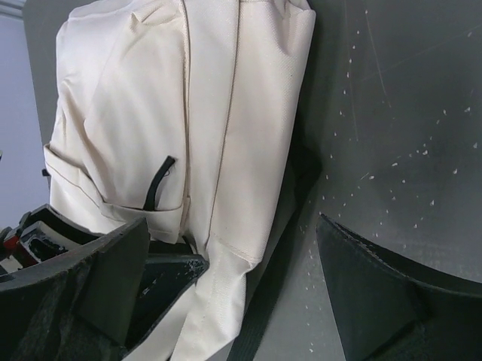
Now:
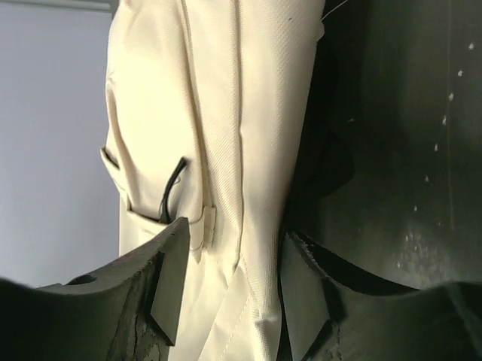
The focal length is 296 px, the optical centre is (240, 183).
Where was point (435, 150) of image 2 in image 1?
[344, 94]
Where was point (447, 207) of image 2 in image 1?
[353, 128]
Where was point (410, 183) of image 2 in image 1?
[330, 119]
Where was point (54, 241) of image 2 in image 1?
out of view
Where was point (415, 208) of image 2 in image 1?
[335, 134]
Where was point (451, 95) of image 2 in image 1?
[350, 61]
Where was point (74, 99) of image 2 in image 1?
out of view
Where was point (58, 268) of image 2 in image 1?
out of view
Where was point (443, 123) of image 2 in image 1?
[347, 77]
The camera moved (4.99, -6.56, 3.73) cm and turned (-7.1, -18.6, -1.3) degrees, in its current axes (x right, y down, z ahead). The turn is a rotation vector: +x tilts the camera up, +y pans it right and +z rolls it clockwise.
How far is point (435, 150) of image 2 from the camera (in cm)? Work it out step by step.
In image 1: (344, 94)
Lens distortion: small
With the camera's turn undone = (344, 94) rotated by (7.1, 18.6, 1.3) degrees = (484, 33)
Disparity in y = 33 − 150 = -117 px
Pixels from centre = 33 − 183 = -150 px
Depth = (focal length × move down − pixels from centre × move ahead) ÷ disparity = (296 × (-6.56) − (-150) × 3.73) ÷ (-117) = (-1941.76 − (-559.5)) ÷ (-117) = -1382.26 ÷ (-117) = 11.8 cm
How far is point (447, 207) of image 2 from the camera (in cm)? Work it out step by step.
In image 1: (353, 128)
Lens distortion: small
With the camera's turn undone = (353, 128) rotated by (7.1, 18.6, 1.3) degrees = (493, 77)
Disparity in y = 77 − 207 = -130 px
Pixels from centre = 77 − 183 = -106 px
Depth = (focal length × move down − pixels from centre × move ahead) ÷ disparity = (296 × (-6.56) − (-106) × 3.73) ÷ (-130) = (-1941.76 − (-395.38)) ÷ (-130) = -1546.38 ÷ (-130) = 11.9 cm
